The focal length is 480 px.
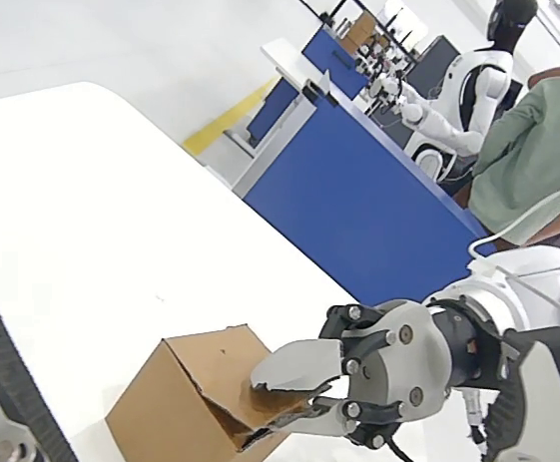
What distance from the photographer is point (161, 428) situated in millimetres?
261

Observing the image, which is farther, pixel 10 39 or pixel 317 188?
pixel 10 39

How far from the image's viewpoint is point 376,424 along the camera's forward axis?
0.267 metres

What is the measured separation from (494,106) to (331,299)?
1.924 m

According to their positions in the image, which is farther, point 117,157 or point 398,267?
point 398,267

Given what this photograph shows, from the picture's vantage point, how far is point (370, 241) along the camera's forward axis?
123.3 cm

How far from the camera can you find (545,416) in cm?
8.9

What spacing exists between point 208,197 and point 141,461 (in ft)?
1.320

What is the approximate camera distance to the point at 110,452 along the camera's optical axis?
0.275m

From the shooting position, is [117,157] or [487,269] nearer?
[487,269]

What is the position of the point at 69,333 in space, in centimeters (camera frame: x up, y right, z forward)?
(-7.1, -14.8, 32.5)

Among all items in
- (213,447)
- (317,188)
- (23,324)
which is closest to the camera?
(213,447)

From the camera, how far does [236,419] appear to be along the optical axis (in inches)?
9.62

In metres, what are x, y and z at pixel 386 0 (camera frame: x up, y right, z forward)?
(2.964, 1.386, 6.819)

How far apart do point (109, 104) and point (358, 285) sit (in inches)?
33.26

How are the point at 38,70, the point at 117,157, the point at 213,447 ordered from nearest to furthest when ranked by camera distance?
the point at 213,447 → the point at 117,157 → the point at 38,70

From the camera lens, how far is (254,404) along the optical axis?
0.257 meters

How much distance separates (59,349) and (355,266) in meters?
1.021

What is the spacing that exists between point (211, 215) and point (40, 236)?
0.245 metres

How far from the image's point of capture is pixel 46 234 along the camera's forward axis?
0.383 m

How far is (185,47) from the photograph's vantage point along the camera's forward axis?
150.72 inches

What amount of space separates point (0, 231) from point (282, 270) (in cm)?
34.6

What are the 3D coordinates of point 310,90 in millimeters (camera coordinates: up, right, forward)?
(339, 76, 1253)
